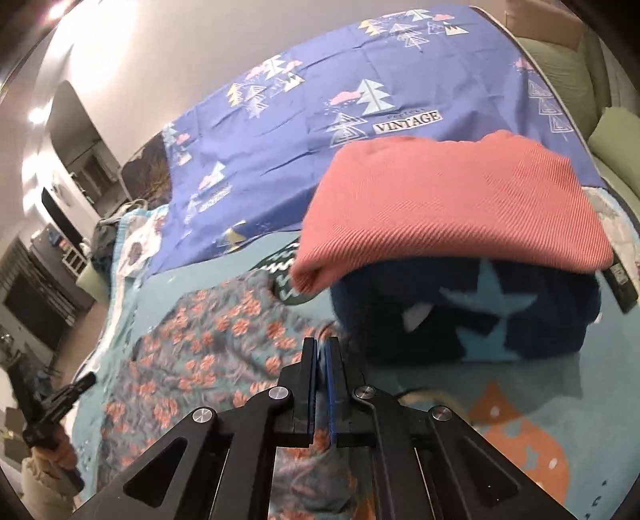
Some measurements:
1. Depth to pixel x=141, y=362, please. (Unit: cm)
27.9 cm
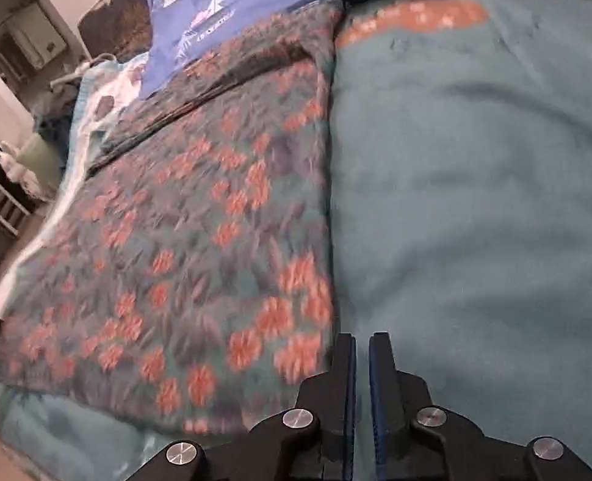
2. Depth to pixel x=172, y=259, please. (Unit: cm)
22.1 cm
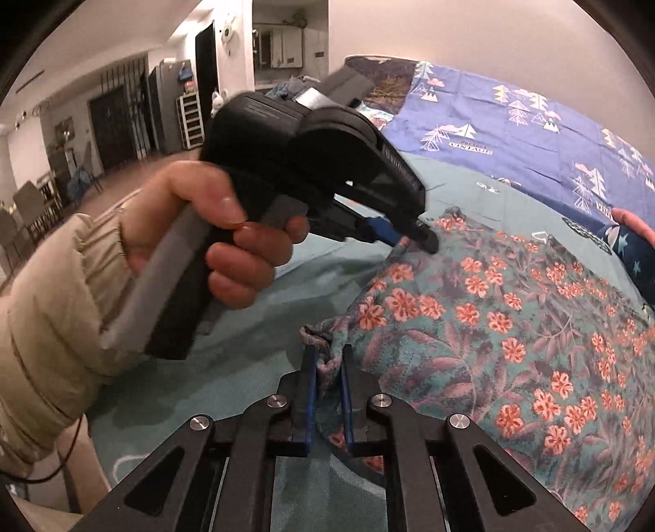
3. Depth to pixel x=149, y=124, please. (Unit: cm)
278.2 cm
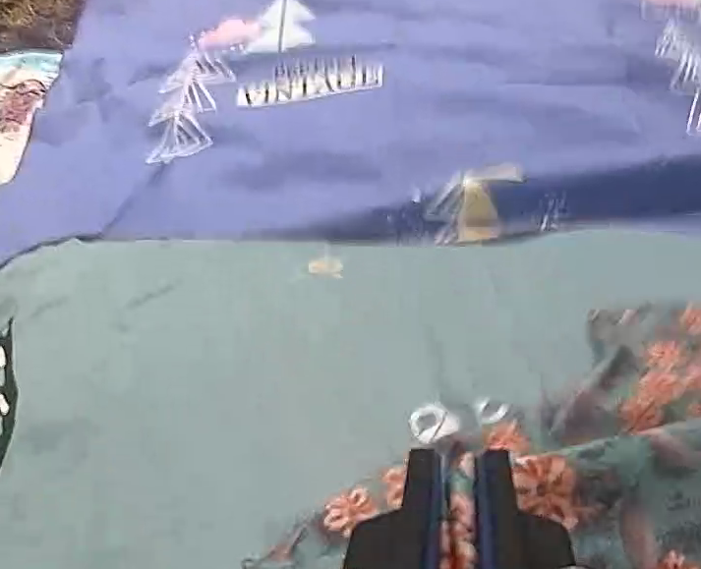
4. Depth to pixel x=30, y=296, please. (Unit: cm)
42.5 cm
